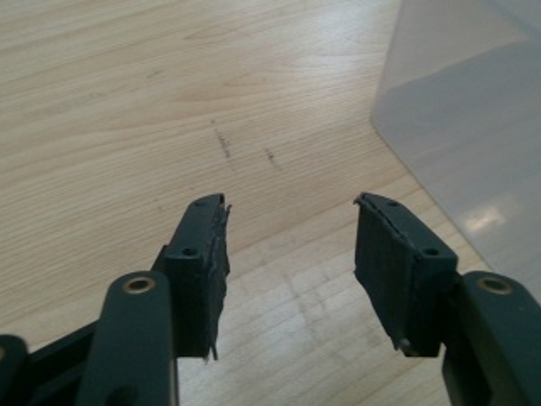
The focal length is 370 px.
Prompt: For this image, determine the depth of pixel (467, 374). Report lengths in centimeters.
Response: That's 6.7 cm.

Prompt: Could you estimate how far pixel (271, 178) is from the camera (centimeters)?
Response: Maybe 19.1 cm.

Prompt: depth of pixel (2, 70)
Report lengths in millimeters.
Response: Close to 235 mm.

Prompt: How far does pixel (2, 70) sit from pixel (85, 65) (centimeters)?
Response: About 5.6 cm apart.

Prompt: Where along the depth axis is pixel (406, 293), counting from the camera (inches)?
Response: Approximately 3.0 in.

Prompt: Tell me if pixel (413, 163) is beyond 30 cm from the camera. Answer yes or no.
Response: no

